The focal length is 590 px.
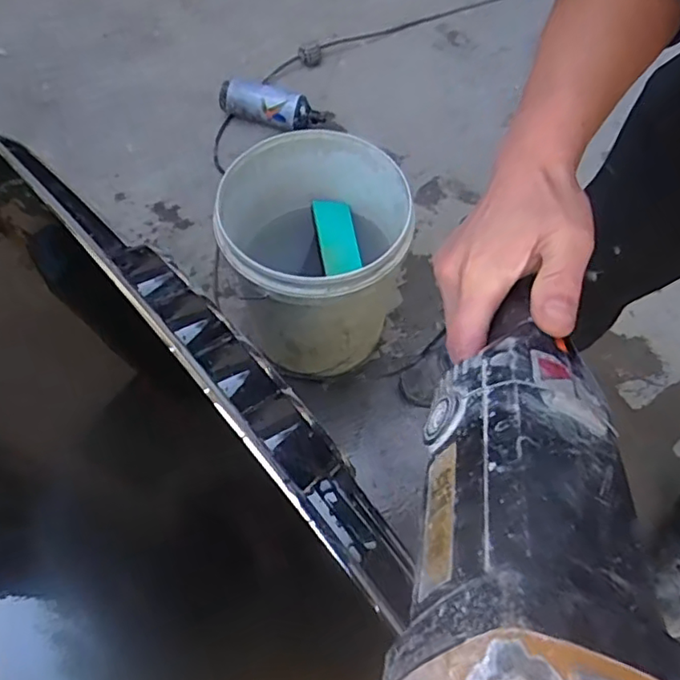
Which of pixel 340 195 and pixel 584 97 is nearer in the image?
pixel 584 97

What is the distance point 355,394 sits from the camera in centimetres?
123.8

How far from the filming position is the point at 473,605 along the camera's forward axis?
0.601 ft

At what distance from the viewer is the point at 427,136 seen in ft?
5.571

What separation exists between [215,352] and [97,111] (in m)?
1.455

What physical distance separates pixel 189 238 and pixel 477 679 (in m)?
1.388

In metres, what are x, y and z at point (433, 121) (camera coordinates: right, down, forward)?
(0.275, -0.644, 1.751)

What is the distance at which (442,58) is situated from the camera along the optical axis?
195.2cm

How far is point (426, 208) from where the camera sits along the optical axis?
60.19 inches

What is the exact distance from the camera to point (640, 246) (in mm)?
677

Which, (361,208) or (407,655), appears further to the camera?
(361,208)

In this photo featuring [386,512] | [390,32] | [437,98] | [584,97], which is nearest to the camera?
[584,97]

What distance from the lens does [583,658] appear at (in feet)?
0.540

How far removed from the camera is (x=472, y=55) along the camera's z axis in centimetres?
195.5

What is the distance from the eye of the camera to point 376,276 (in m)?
0.937

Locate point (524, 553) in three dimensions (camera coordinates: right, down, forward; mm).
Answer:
(61, 70, 195)

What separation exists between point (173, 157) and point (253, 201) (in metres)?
0.609

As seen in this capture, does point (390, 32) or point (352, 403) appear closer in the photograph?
point (352, 403)

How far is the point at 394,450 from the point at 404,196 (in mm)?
492

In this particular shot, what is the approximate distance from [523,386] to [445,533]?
0.076 meters

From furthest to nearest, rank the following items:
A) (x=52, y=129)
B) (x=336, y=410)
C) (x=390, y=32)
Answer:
(x=390, y=32) > (x=52, y=129) > (x=336, y=410)

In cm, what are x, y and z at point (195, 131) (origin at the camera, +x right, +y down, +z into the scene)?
(-39.5, -57.1, 162.3)

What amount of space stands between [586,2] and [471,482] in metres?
0.341
